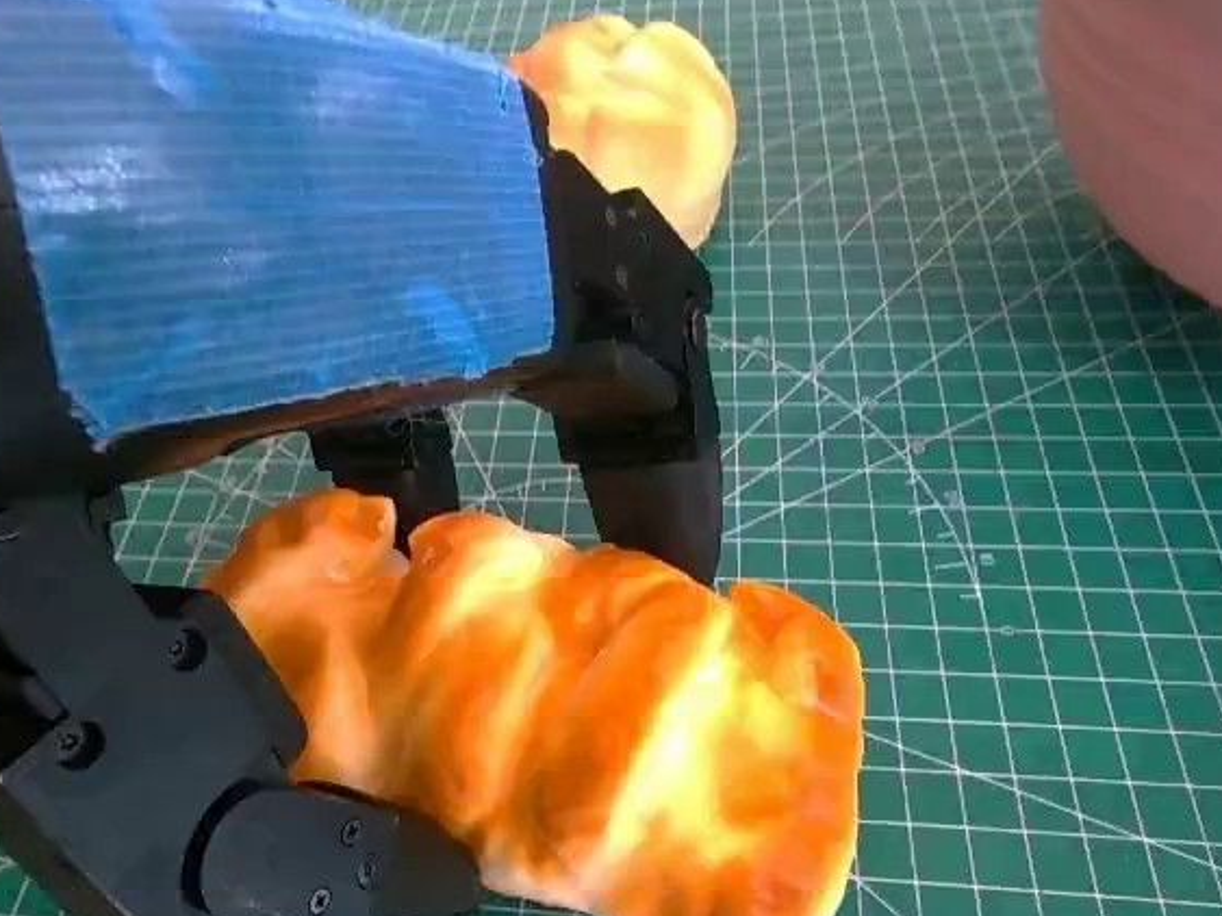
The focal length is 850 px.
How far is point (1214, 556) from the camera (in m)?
0.171
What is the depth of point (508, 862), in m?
0.112
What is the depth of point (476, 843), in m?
0.112
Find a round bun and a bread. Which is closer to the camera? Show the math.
Round bun: pixel (630, 109), depth: about 20.5 cm
Bread: pixel (602, 734), depth: about 10.7 cm
Compare the depths: 10.7 < 20.5
Closer: bread
